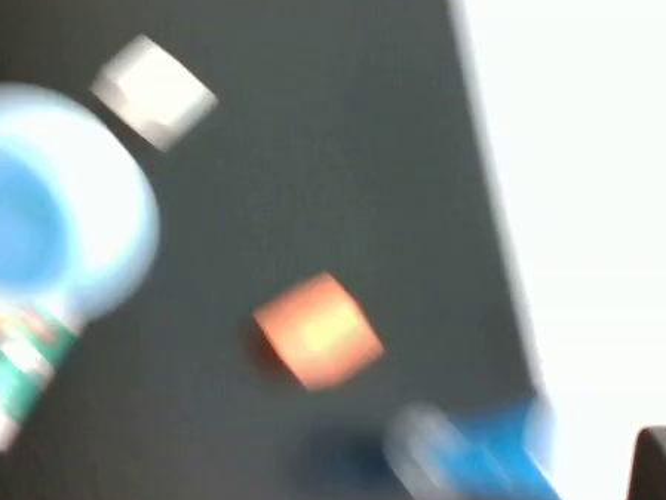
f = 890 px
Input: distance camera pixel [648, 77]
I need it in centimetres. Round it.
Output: 63 cm
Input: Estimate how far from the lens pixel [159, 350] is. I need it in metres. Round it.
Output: 0.49 m
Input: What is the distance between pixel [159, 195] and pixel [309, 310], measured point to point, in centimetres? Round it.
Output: 11 cm
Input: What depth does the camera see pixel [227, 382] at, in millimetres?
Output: 504 mm
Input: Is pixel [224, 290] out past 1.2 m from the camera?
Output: No
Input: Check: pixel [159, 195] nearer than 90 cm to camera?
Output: Yes
